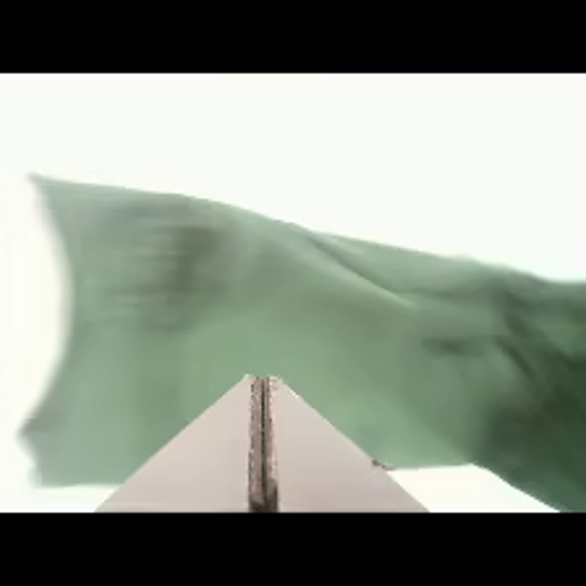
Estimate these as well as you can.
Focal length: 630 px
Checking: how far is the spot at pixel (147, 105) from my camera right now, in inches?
13.3 in
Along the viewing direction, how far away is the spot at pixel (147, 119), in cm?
33.9 cm
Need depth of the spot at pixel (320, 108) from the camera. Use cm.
38.3 cm
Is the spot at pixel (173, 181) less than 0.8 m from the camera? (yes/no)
yes
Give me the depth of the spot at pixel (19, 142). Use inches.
12.3 in
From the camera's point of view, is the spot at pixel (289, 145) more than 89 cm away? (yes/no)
no
